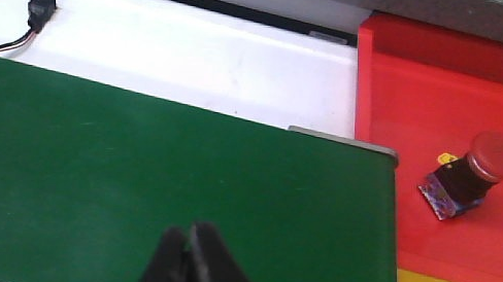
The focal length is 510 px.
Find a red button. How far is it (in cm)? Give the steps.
Location: (493, 153)
Opposite edges: (493, 132), (493, 180)
Apparent size = 180 - 132 = 48 px
Physical size ≈ 3.5 cm
Distance from the camera = focal length * physical size / apparent size = 510 * 3.5 / 48 = 37.2 cm
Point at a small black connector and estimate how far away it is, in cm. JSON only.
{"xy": [41, 5], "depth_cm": 47.0}
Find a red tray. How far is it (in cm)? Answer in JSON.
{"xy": [436, 86], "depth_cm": 48.8}
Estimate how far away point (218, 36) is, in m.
0.491
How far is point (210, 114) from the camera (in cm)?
34.9
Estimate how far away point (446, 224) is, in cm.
40.3
